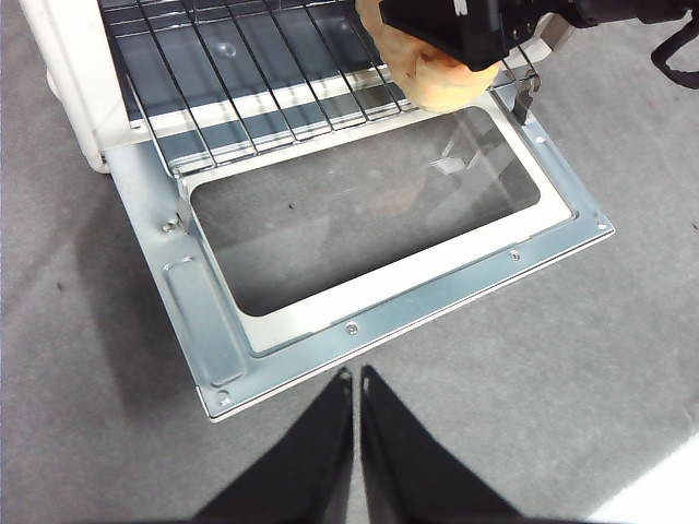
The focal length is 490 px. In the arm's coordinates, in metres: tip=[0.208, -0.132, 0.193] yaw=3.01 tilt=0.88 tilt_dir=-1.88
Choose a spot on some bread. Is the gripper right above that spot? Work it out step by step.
Bread: at (433, 79)
Going straight down, the gripper lands at: (296, 453)
Offset right in the image ≈ 0.053 m
Offset up in the image ≈ 0.179 m
Image right, in the arm's axes = (cos(yaw), sin(yaw)) = (cos(3.01), sin(3.01)) = (-0.991, 0.131)
Image up, in the arm's axes = (-sin(yaw), cos(yaw)) = (-0.131, -0.991)
Move = offset right × image right + offset up × image up = 0.053 × (-0.991, 0.131) + 0.179 × (-0.131, -0.991) = (-0.076, -0.170) m
Goal = tip + move = (0.208, -0.132) + (-0.076, -0.170) = (0.132, -0.302) m
Length of the move = √((-0.076)² + (-0.170)²) = 0.186 m
Lined up (within 0.02 m)? 0.186 ≥ 0.02, so no
